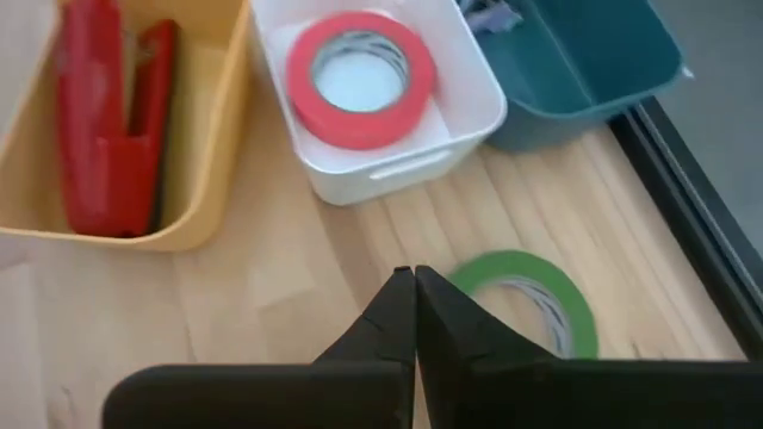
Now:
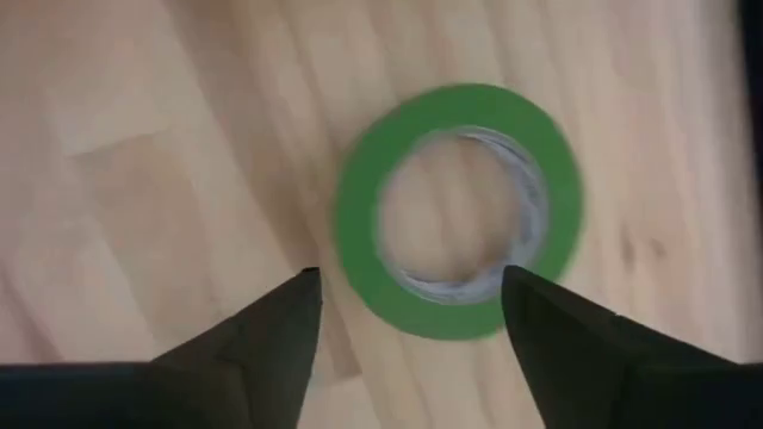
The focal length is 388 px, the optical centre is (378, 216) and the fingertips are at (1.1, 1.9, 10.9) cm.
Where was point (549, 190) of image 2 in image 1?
[568, 315]
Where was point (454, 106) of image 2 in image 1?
[497, 264]
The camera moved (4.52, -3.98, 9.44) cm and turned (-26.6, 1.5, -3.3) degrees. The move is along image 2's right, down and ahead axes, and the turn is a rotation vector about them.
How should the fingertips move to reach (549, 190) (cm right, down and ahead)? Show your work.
Same point in image 1: (568, 315)
Lens distortion: small
Corrected for the turn = (568, 315) rotated by (26.6, -1.5, 3.3) degrees = (552, 142)
Parallax in y = 142 - 190 = -48 px
Pixels from centre = 142 - 216 = -74 px
Depth = (focal length * move down - pixels from centre * move ahead) / parallax = (388 * (-3.98) - (-74) * 9.44) / (-48) = (-1544.24 - (-698.56)) / (-48) = -845.68 / (-48) = 17.6 cm
Right of the camera = (x - centre x) * depth / focal length = (549 - 378) * 17.6 / 388 = 7.8 cm
Down from the camera = (y - centre y) * depth / focal length = (190 - 216) * 17.6 / 388 = -1.2 cm
From the fingertips = (right, down, depth) - fingertips = (7.8, -1.2, 17.6) - (1.1, 1.9, 10.9) = (6.7, -3.1, 6.7) cm
Between the fingers? no
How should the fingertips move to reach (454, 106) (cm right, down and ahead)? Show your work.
Same point in image 1: (497, 264)
Lens distortion: small
Corrected for the turn = (497, 264) rotated by (26.6, -1.5, 3.3) degrees = (494, 86)
Parallax in x = 494 - 454 = 40 px
Pixels from centre = 494 - 378 = 116 px
Depth = (focal length * move right - pixels from centre * move ahead) / parallax = (388 * 4.52 - 116 * 9.44) / 40 = (1753.76 - 1095.04) / 40 = 658.72 / 40 = 16.5 cm
Right of the camera = (x - centre x) * depth / focal length = (454 - 378) * 16.5 / 388 = 3.2 cm
Down from the camera = (y - centre y) * depth / focal length = (106 - 216) * 16.5 / 388 = -4.7 cm
From the fingertips = (right, down, depth) - fingertips = (3.2, -4.7, 16.5) - (1.1, 1.9, 10.9) = (2.1, -6.6, 5.6) cm
Between the fingers? no
